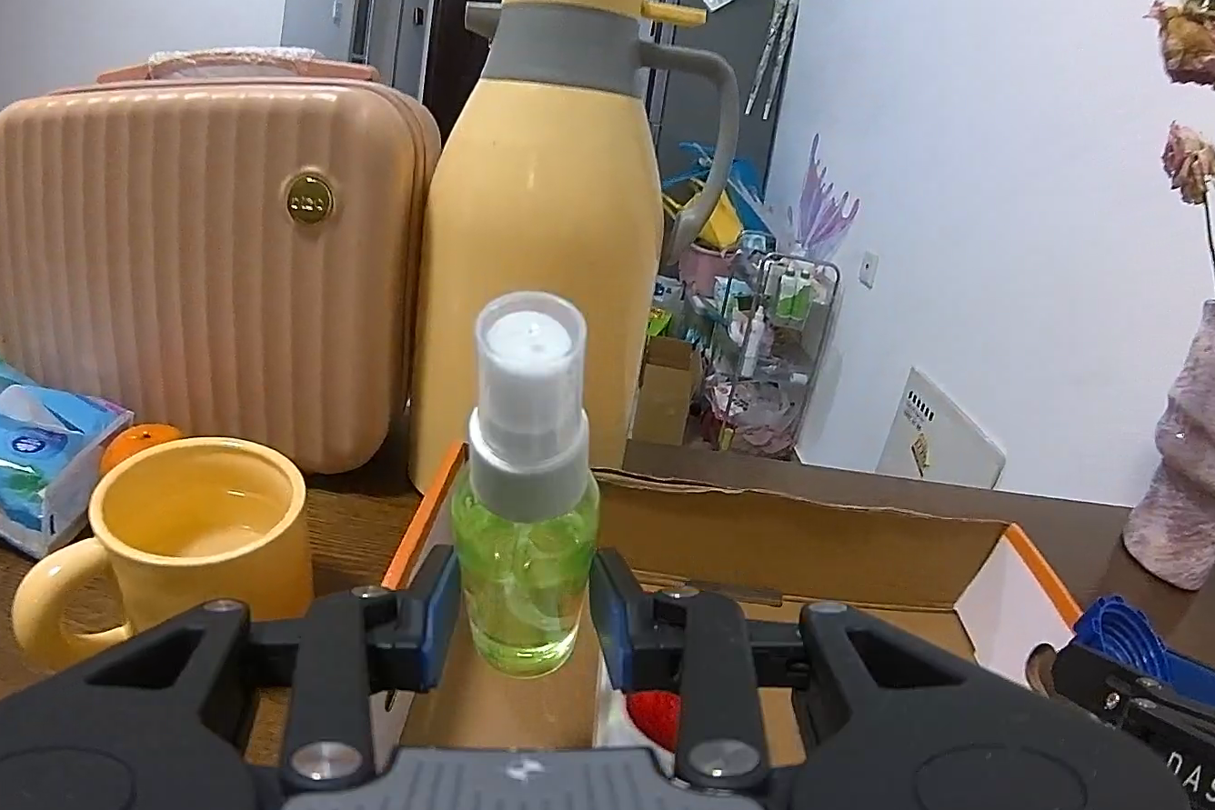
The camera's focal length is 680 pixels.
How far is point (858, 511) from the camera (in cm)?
32.9
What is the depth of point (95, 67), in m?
2.214
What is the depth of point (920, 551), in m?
0.333
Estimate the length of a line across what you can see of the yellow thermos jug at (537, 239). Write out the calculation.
True size ~ 13.2 cm
Endpoints: (424, 216), (657, 265)
Apparent size = sqrt((657 - 424)**2 + (265 - 216)**2) = 238 px
